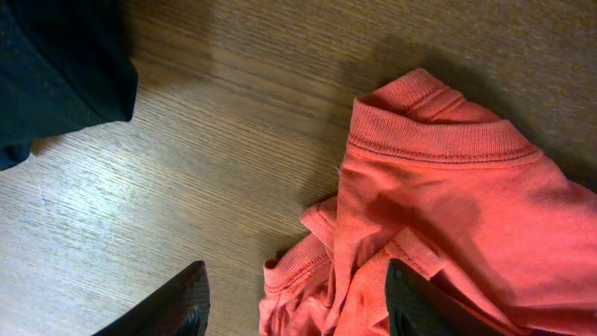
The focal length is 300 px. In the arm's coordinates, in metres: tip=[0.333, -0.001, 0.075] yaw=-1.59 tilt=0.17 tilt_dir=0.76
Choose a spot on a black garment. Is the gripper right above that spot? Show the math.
Black garment: at (67, 69)
Spot straight below the gripper: (316, 179)
Gap right in the image: about -0.096 m
Gap up in the image: about 0.060 m
Image right, in the arm's axes = (cos(yaw), sin(yaw)) = (cos(-1.59), sin(-1.59)) = (-0.019, -1.000)
Image up, in the arm's axes = (-sin(yaw), cos(yaw)) = (1.000, -0.019)
Move = gap right * image right + gap up * image up = -0.096 * (-0.019, -1.000) + 0.060 * (1.000, -0.019) = (0.062, 0.095) m
New position = tip + move = (0.333, -0.001) + (0.062, 0.095) = (0.395, 0.094) m
Length of the move = sqrt(0.062^2 + 0.095^2) = 0.113 m
Lined up (within 0.02 m)? 0.113 >= 0.02, so no
